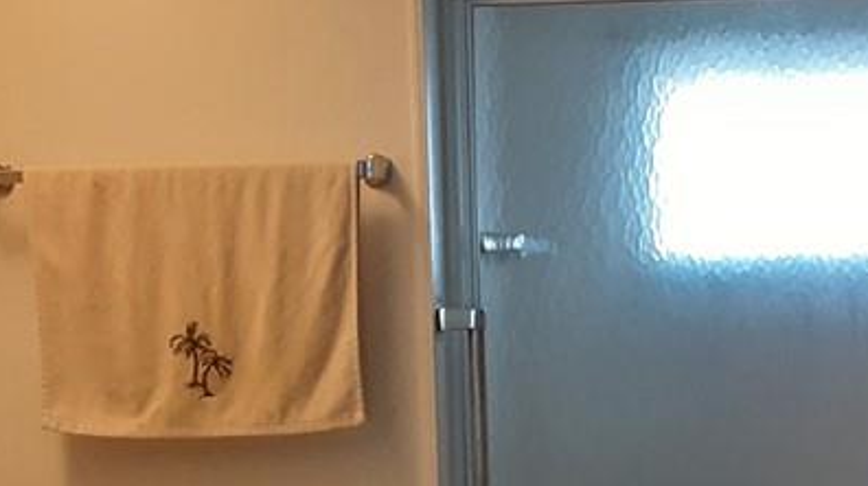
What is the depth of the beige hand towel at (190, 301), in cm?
206.2
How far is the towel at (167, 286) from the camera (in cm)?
206.2
